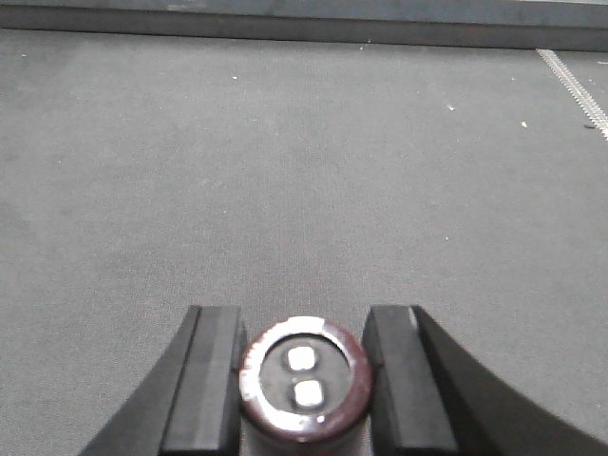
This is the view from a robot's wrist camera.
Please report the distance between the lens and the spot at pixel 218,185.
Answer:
533mm.
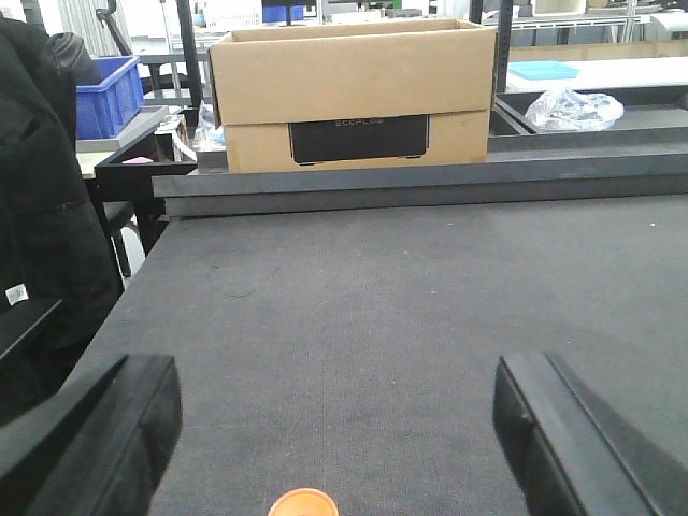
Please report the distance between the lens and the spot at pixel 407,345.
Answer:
598mm.
